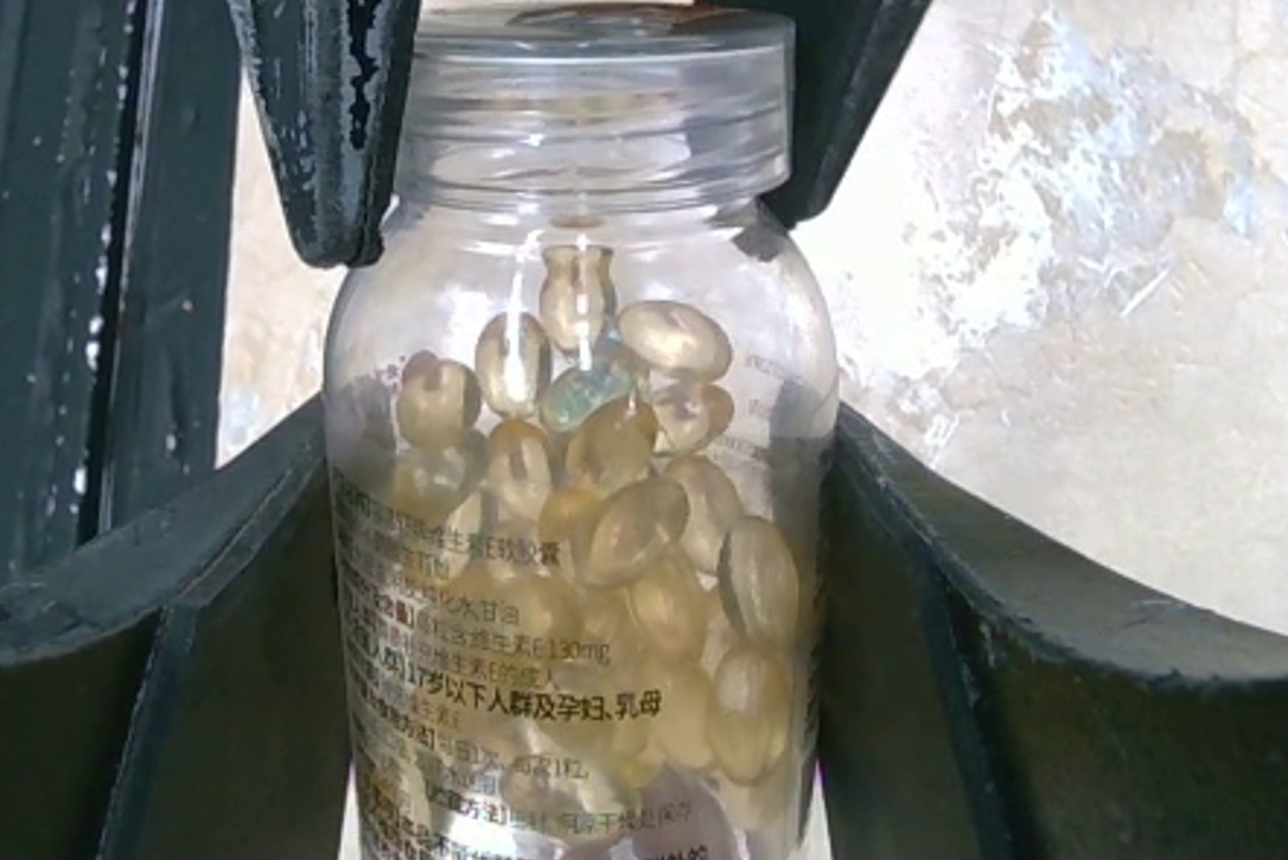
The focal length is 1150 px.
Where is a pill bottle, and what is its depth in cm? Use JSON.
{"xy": [584, 368], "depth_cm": 9.4}
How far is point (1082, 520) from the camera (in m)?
0.309
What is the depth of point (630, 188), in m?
0.093
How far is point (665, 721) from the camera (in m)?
0.101
